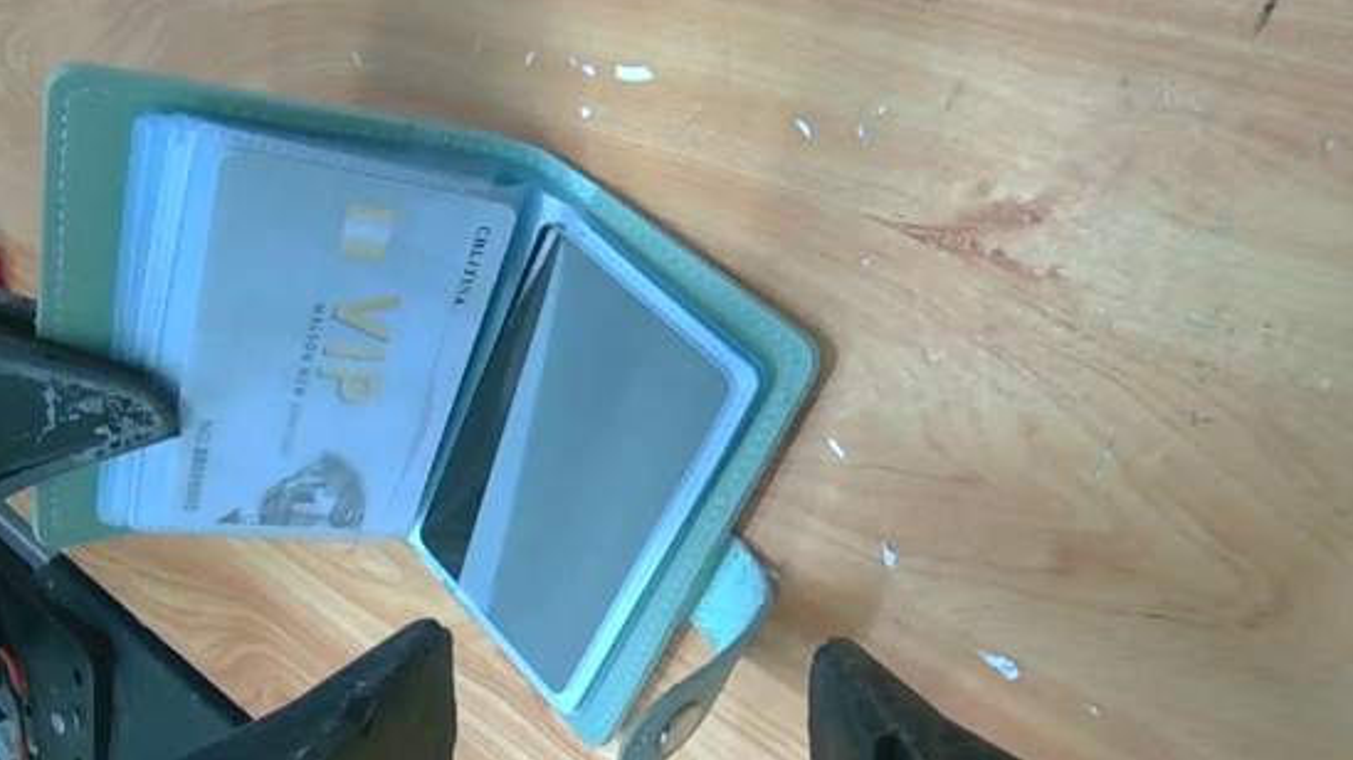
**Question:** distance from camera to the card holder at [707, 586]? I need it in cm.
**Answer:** Around 21 cm.

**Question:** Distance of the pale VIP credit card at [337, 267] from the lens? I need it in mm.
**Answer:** Around 196 mm.

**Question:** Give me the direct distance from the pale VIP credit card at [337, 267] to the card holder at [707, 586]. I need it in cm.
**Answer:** Around 9 cm.

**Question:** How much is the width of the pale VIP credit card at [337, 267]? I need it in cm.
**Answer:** Around 6 cm.

